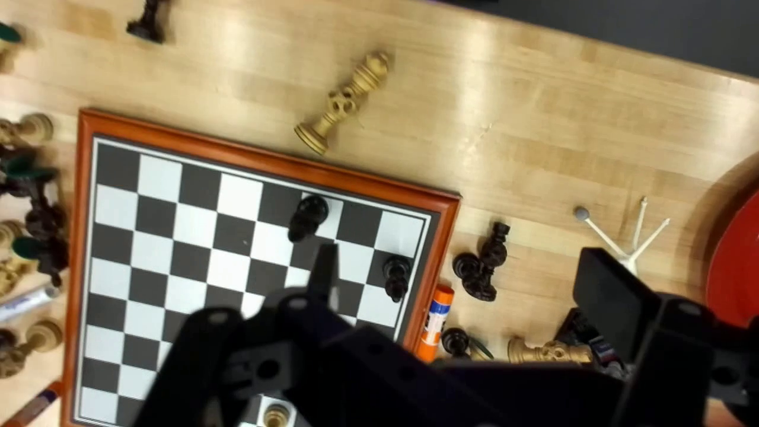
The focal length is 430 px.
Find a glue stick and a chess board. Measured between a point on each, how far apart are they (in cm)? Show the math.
Glue stick: pixel (434, 324), depth ~ 44.9 cm
Chess board: pixel (237, 237), depth ~ 43.0 cm
Gap across the image ~ 21.7 cm
Depth gap = 44.9 - 43.0 = 1.9 cm
Total distance = sqrt(gap across the image**2 + depth gap**2) = sqrt(21.7**2 + 1.9**2) = 21.8 cm
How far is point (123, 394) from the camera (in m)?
0.487
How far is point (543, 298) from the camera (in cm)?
45.9
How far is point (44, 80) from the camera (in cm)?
41.5
